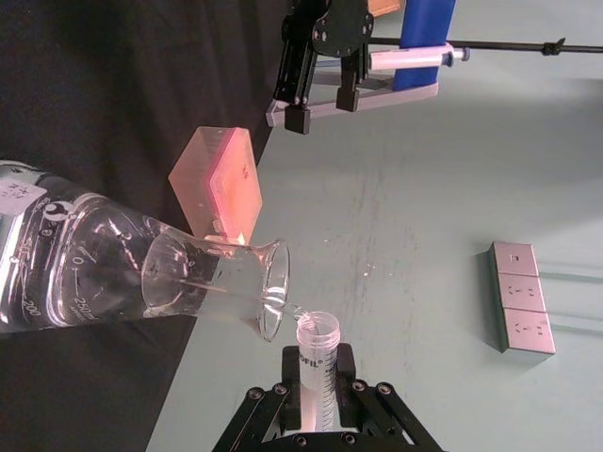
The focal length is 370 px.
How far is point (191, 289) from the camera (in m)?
0.15
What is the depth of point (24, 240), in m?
0.15
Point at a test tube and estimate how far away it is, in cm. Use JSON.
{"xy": [318, 334], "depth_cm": 14.5}
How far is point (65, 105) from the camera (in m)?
0.22
